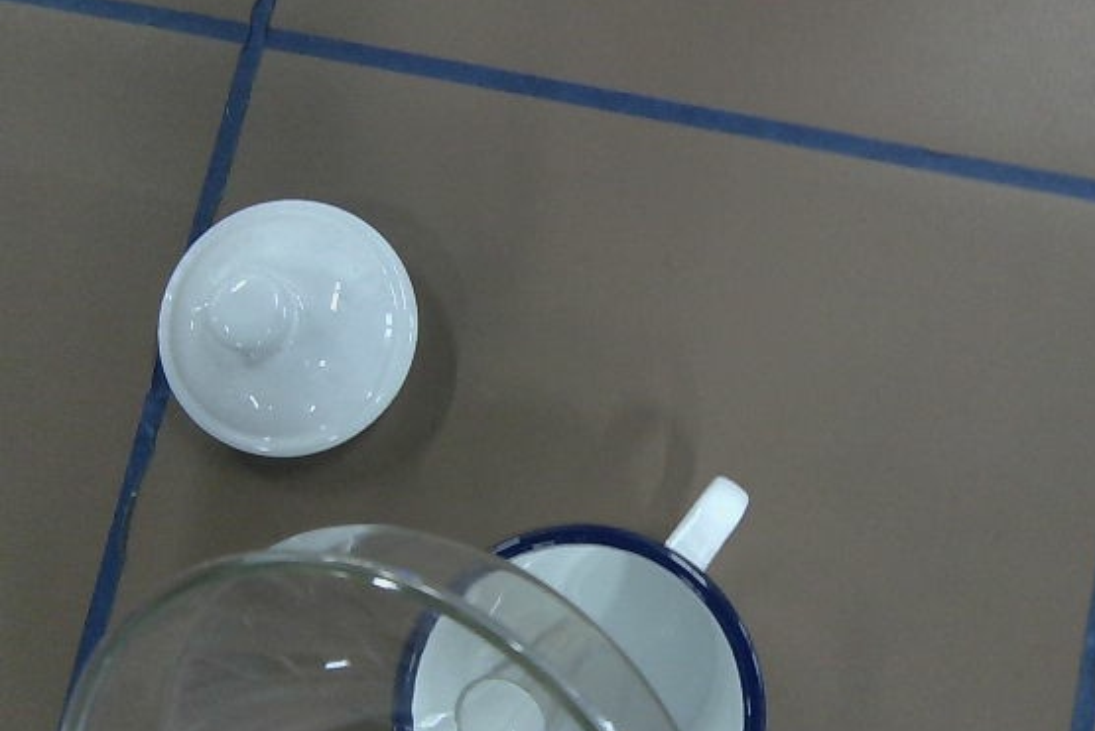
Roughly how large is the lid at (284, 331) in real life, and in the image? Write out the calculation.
Actual span ≈ 10.6 cm
Endpoints: (196, 420), (378, 237)
Span in the image = sqrt((378 - 196)^2 + (420 - 237)^2) = 258 px
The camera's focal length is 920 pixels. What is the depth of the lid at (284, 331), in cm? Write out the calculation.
Distance from the camera = focal length * actual span / span in the image = 920 * 10.6 / 258 = 37.8 cm
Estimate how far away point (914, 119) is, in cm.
37.7
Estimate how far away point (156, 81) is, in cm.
40.2
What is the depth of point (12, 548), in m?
0.383
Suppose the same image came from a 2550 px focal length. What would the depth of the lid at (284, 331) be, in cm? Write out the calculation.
Distance from the camera = focal length * actual span / span in the image = 2550 * 10.6 / 258 = 104.8 cm
